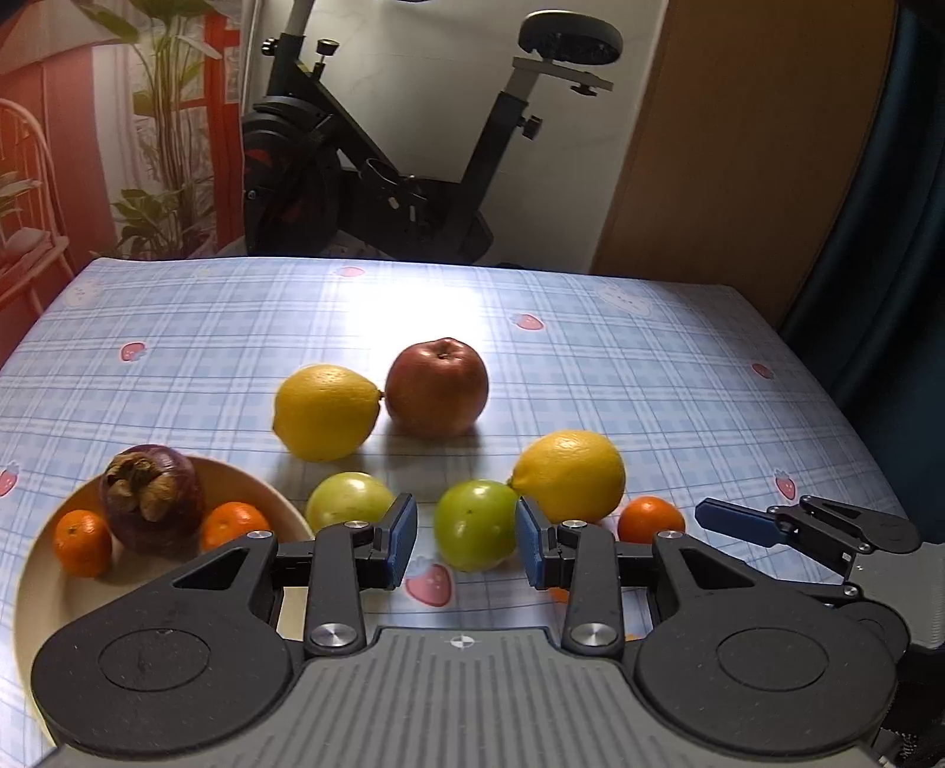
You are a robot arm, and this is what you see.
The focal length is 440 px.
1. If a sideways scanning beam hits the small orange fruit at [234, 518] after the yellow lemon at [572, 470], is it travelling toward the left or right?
Left.
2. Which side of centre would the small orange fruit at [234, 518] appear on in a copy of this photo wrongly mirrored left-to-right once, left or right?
Right.
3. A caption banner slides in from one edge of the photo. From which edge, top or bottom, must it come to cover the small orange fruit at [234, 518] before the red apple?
Bottom.
